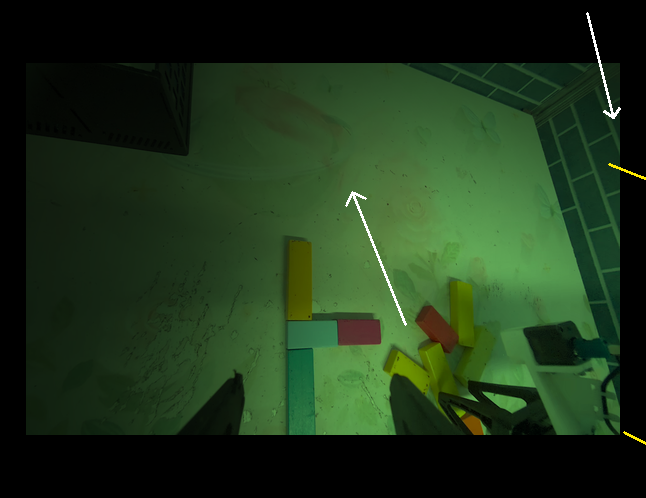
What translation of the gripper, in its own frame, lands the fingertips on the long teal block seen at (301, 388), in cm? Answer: left by 1.8, down by 13.0, forward by 7.8
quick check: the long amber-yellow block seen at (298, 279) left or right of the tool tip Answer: left
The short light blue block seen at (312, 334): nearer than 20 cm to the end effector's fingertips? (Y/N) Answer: Y
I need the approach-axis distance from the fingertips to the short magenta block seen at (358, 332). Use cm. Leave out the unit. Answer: 12.6
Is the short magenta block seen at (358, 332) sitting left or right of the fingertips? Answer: right
